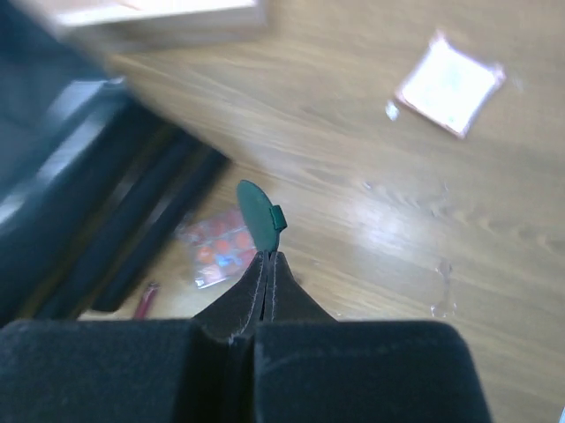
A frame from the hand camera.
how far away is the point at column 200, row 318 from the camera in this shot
0.079m
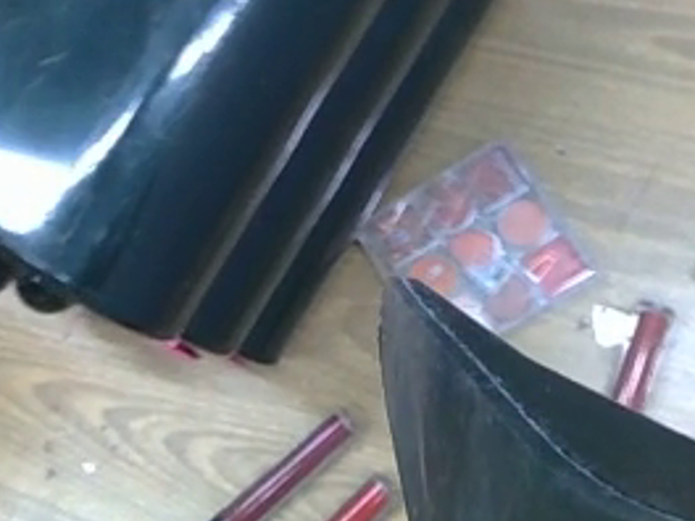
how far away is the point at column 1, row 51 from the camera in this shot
0.267m
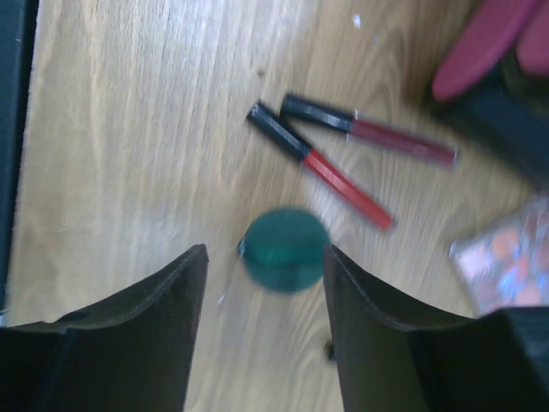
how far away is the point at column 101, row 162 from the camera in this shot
0.186m
